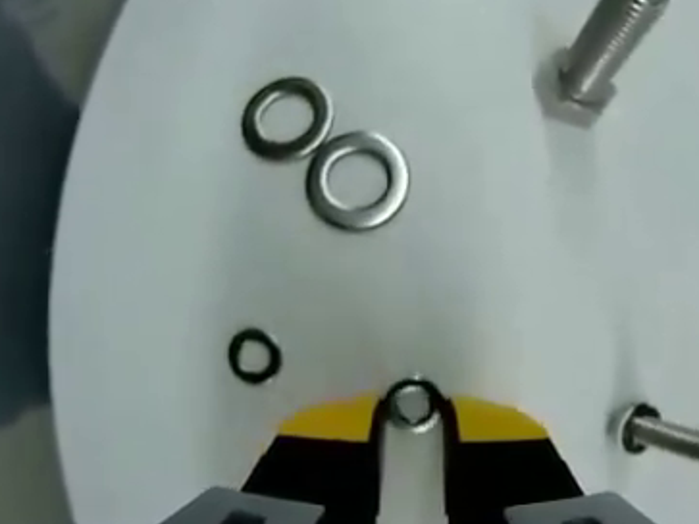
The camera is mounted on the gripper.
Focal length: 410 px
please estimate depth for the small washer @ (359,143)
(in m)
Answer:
The z-distance from the camera to the small washer @ (359,143) is 0.140 m.
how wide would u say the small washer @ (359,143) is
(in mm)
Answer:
The small washer @ (359,143) is approximately 34 mm in width.
